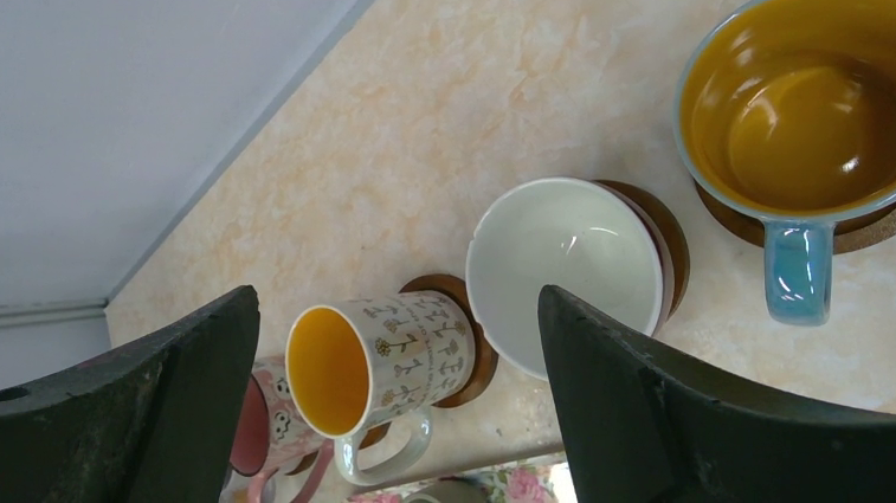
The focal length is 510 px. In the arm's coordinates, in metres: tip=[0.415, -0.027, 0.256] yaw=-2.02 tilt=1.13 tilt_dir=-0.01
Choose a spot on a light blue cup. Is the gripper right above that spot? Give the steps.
Light blue cup: at (793, 107)
Spot straight below the gripper: (644, 280)
Offset right in the image ≈ 0.081 m
Offset up in the image ≈ 0.094 m
Image right, in the arm's axes = (cos(yaw), sin(yaw)) = (cos(-2.02), sin(-2.02)) = (-0.434, -0.901)
Image up, in the arm's axes = (-sin(yaw), cos(yaw)) = (0.901, -0.434)
Move = offset right × image right + offset up × image up = 0.081 × (-0.434, -0.901) + 0.094 × (0.901, -0.434) = (0.050, -0.114) m
Target = tip + move = (0.415, -0.027) + (0.050, -0.114) = (0.465, -0.141) m
Length of the move = √(0.050² + (-0.114)²) = 0.124 m
Lined up (within 0.02 m)? 0.124 ≥ 0.02, so no
